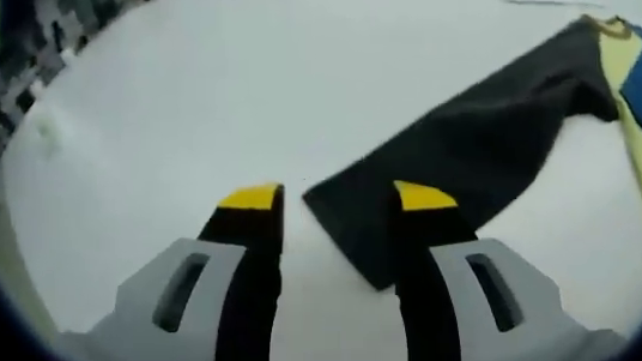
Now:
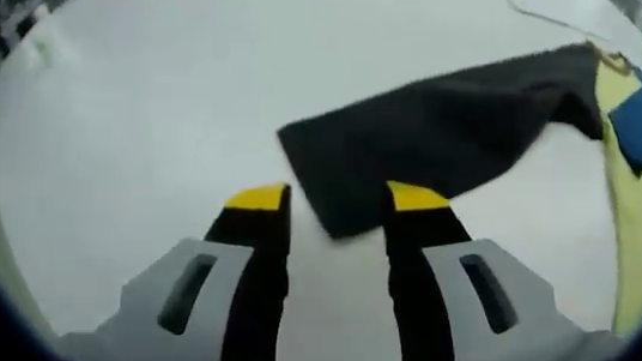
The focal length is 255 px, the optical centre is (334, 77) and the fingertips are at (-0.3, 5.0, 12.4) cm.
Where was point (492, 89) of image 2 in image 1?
[505, 99]
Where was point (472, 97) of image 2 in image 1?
[489, 114]
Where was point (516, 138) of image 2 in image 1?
[536, 146]
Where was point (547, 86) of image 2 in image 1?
[558, 83]
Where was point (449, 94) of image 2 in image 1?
[464, 120]
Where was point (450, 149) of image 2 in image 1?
[473, 177]
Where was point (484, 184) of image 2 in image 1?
[510, 203]
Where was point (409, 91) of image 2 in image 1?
[423, 126]
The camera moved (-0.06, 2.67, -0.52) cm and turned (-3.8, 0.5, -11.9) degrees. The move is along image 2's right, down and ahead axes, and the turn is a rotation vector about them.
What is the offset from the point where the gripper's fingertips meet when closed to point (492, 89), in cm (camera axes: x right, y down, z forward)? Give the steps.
Match in image 1: (505, 99)
Lens distortion: too large to triangulate
Depth by eye ~ 18.3 cm
Right of the camera ~ 13.2 cm
Down from the camera ~ 1.0 cm
Offset = (right, down, depth) - fingertips = (13.2, 1.0, 18.3) - (-0.3, 5.0, 12.4) = (13.5, -4.0, 5.9) cm
Between the fingers? no
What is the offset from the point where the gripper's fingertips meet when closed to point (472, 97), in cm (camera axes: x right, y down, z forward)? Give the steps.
Match in image 1: (489, 114)
Lens distortion: too large to triangulate
Depth by eye ~ 17.3 cm
Right of the camera ~ 10.5 cm
Down from the camera ~ 1.5 cm
Offset = (right, down, depth) - fingertips = (10.5, 1.5, 17.3) - (-0.3, 5.0, 12.4) = (10.8, -3.5, 4.9) cm
Between the fingers? no
